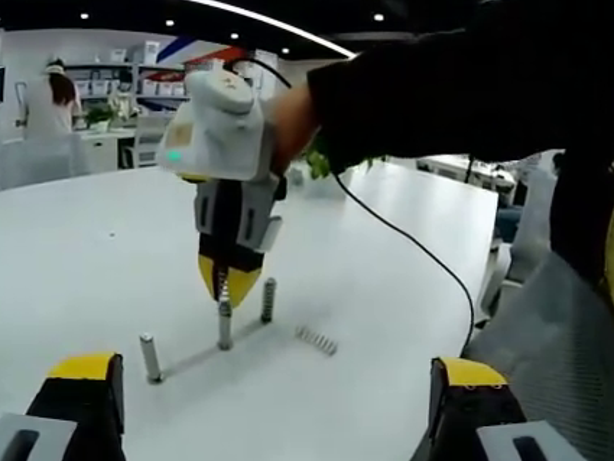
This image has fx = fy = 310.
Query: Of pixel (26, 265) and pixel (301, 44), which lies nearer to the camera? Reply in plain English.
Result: Between pixel (26, 265) and pixel (301, 44), the lens is nearest to pixel (26, 265).
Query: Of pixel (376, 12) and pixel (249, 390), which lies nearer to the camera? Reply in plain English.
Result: Between pixel (376, 12) and pixel (249, 390), the lens is nearest to pixel (249, 390).
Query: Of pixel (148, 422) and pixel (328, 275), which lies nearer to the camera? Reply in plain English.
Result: Between pixel (148, 422) and pixel (328, 275), the lens is nearest to pixel (148, 422).
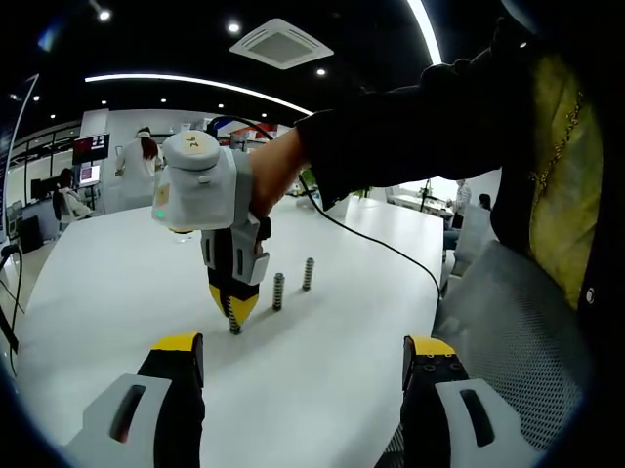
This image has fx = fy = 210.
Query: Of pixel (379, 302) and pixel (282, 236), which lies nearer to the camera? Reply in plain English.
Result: Between pixel (379, 302) and pixel (282, 236), the lens is nearest to pixel (379, 302).
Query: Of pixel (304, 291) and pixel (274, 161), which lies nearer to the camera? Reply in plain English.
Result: Between pixel (304, 291) and pixel (274, 161), the lens is nearest to pixel (274, 161).
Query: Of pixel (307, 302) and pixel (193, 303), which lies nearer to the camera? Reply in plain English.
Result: Between pixel (307, 302) and pixel (193, 303), the lens is nearest to pixel (193, 303).
